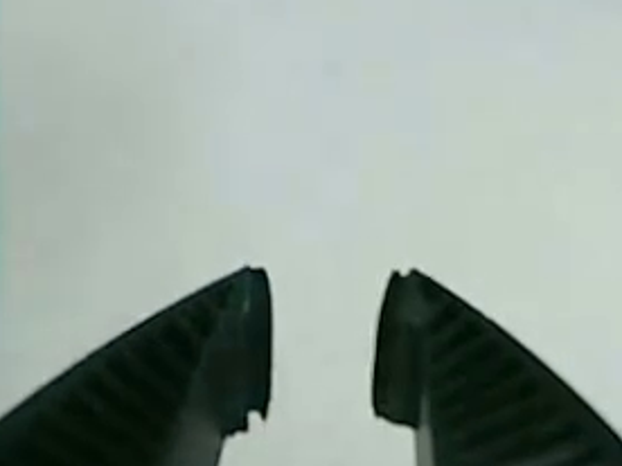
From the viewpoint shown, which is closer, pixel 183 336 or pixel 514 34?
pixel 183 336

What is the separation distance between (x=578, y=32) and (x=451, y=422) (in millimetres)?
185

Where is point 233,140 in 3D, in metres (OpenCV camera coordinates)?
(-0.018, -0.021, 0.234)

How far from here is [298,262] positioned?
0.231 m

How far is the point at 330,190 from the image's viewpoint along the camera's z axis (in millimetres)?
237

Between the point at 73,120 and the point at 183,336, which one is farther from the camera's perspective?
the point at 73,120

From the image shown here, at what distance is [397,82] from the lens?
0.248 m

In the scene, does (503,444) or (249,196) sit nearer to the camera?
(503,444)

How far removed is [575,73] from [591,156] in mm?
23

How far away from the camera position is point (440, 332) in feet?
0.399

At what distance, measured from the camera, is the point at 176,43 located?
0.772 feet

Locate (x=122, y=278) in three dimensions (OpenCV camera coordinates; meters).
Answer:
(-0.040, 0.010, 0.220)

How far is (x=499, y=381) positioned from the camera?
0.366ft

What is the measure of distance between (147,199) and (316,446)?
2.55 inches

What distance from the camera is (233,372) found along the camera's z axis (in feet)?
0.403

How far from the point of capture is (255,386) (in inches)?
5.17

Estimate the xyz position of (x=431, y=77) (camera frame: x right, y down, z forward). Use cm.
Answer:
(3.0, -3.9, 25.1)

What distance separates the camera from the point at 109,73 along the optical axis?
22.9 cm

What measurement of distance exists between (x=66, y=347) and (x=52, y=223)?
1.04 inches

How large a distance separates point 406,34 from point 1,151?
0.102 meters

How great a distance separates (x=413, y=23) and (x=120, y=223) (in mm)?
90
